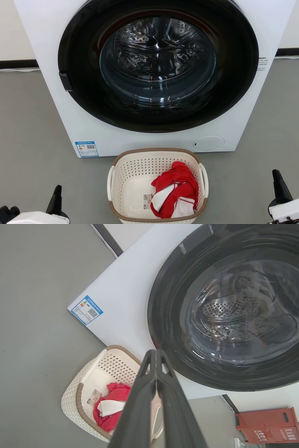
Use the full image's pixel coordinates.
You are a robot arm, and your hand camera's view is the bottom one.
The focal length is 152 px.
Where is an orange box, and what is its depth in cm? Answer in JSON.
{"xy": [267, 426], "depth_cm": 116.3}
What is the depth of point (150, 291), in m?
0.390
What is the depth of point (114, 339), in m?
0.549
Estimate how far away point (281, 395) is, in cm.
111.2
